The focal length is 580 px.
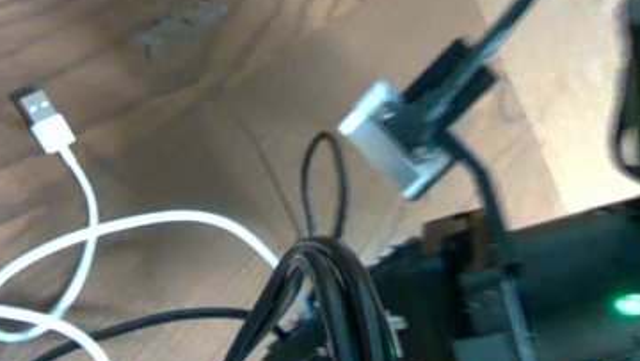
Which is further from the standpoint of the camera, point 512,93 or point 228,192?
point 512,93

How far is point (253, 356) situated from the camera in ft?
1.07

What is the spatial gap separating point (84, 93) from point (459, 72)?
0.613 ft

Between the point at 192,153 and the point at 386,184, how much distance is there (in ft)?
0.65

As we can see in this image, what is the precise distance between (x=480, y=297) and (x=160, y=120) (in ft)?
0.70

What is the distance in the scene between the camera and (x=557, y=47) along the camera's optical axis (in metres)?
0.76

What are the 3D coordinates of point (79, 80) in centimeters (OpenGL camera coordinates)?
(-11.6, 4.8, -29.7)

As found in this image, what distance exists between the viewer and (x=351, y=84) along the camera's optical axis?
48.6cm

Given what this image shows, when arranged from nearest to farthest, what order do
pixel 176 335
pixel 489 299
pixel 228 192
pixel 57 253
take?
pixel 489 299, pixel 57 253, pixel 176 335, pixel 228 192

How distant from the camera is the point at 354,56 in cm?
50.0

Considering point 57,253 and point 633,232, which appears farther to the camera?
point 57,253

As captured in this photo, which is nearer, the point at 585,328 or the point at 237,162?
the point at 585,328

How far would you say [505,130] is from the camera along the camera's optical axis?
73.8 cm

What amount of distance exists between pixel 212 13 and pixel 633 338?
0.31m

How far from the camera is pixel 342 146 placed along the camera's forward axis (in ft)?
1.48

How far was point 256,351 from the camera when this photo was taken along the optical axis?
33.1 centimetres

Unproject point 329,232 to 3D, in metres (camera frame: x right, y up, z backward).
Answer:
(0.008, -0.037, -0.411)

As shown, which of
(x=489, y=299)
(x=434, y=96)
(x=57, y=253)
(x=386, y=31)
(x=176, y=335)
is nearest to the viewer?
(x=489, y=299)

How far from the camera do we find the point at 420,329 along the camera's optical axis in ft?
0.63

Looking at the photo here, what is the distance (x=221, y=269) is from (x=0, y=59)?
0.478ft

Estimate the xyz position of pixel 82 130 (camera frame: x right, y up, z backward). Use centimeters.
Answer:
(-11.3, 2.3, -29.1)

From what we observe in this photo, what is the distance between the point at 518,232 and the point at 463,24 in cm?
56.0

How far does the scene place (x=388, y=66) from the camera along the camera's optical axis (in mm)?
544
